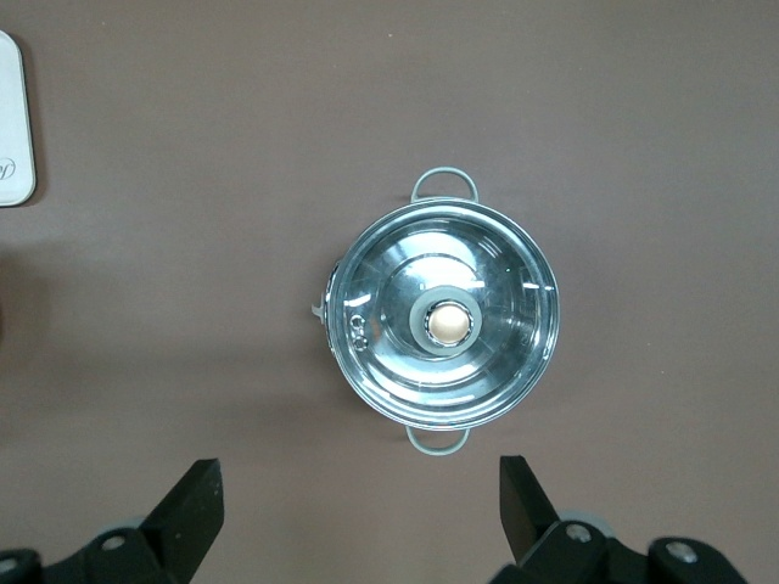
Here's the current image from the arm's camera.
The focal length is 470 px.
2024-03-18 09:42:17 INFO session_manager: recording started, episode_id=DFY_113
Query: From the jaws, how far left or right is the lidded steel pot seen at <444, 326>? I need it in mm. Tell me briefly.
Result: Something like 62 millimetres right.
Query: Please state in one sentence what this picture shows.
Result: The picture shows a metal pot with a transparent lid resting on a plain brownish-grey surface, with black gripper fingers at the lower edge.
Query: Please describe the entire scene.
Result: A round, shiny pot with two loop handles and a clear lid with a pale central knob is seen from above on a plain brownish-grey surface. Part of a white object with rounded corners is visible at the left edge. Two black gripper fingers extend into view from the bottom.
Query: What's the remaining forward stroke to the lidded steel pot seen at <444, 326>? I need it in mm. Tell me briefly.
Result: About 274 millimetres.
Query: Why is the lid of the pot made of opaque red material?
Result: The lid is not opaque red; it is transparent.
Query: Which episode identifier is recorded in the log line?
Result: DFY_113
